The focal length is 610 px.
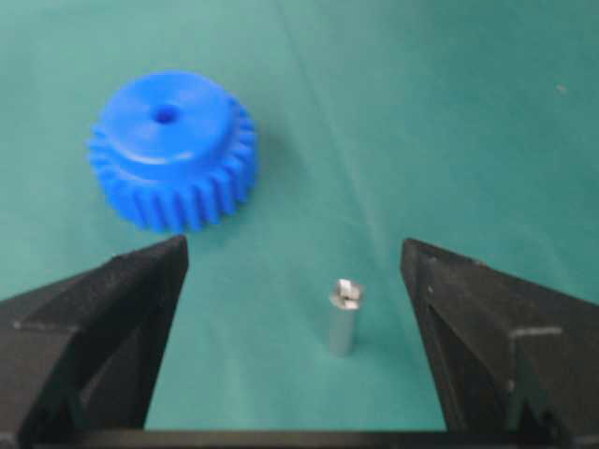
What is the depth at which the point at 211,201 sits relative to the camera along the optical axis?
28.7 centimetres

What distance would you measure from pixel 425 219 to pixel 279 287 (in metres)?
0.08

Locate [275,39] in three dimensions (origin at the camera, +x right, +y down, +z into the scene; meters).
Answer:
(-0.013, -0.121, 0.381)

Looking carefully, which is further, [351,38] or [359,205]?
[351,38]

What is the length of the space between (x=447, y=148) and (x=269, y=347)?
0.486ft

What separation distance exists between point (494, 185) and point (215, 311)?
0.512 feet

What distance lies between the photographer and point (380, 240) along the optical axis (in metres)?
0.30

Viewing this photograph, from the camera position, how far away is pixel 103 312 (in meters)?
0.10

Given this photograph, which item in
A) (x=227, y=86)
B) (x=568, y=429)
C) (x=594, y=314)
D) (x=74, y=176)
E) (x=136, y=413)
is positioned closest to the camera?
(x=568, y=429)

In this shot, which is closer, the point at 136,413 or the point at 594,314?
the point at 594,314

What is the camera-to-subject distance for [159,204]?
0.29 metres

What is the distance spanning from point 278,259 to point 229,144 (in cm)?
6.0

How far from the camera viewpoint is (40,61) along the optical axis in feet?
1.23

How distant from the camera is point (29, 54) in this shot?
37.7 cm

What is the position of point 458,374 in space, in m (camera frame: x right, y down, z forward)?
(0.033, 0.029, 0.125)

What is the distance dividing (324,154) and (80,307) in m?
0.23

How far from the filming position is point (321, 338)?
26.8 centimetres

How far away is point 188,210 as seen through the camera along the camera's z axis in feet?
0.94

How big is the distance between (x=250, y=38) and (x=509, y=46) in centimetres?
16.1

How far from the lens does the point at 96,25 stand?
1.287ft

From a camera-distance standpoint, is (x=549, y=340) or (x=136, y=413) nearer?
(x=549, y=340)

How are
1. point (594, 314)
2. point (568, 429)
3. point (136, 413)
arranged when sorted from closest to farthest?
1. point (568, 429)
2. point (594, 314)
3. point (136, 413)

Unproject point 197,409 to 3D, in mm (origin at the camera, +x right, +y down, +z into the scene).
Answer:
(-40, 73, 251)
